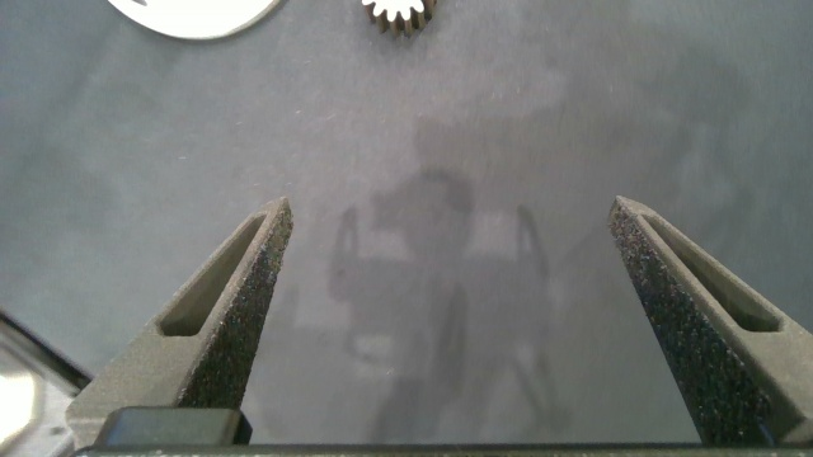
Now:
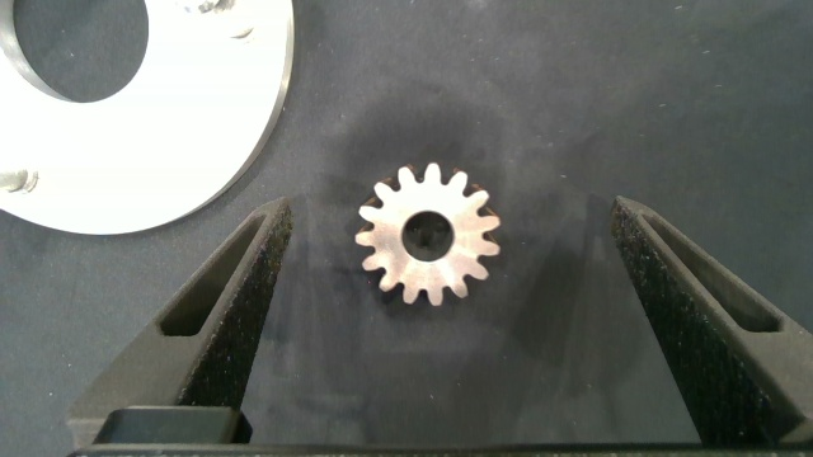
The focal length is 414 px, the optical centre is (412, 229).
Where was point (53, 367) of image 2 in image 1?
[181, 140]
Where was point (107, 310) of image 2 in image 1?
[212, 95]
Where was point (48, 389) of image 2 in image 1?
[179, 156]
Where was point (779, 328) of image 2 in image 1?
on the gripper
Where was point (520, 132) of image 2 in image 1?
out of view
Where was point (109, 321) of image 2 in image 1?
[214, 102]
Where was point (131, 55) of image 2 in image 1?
out of view
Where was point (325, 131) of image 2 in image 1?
out of view
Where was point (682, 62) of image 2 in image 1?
out of view
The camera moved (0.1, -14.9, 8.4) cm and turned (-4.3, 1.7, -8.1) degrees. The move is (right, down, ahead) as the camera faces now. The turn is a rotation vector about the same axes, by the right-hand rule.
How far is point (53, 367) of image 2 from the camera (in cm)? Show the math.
In image 1: (181, 140)
Lens distortion: small
Corrected for the turn = (181, 140) rotated by (4.3, -1.7, 8.1) degrees = (177, 71)
Disparity in y = 71 - 367 = -296 px
Pixels from centre = 71 - 229 = -158 px
Depth = (focal length * move down - pixels from centre * move ahead) / disparity = (414 * (-14.9) - (-158) * 8.4) / (-296) = (-6168.6 - (-1327.2)) / (-296) = -4841.4 / (-296) = 16.4 cm
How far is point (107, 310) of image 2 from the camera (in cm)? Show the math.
In image 1: (212, 95)
Lens distortion: small
Corrected for the turn = (212, 95) rotated by (4.3, -1.7, 8.1) degrees = (214, 28)
Disparity in y = 28 - 310 = -282 px
Pixels from centre = 28 - 229 = -201 px
Depth = (focal length * move down - pixels from centre * move ahead) / disparity = (414 * (-14.9) - (-201) * 8.4) / (-282) = (-6168.6 - (-1688.4)) / (-282) = -4480.2 / (-282) = 15.9 cm
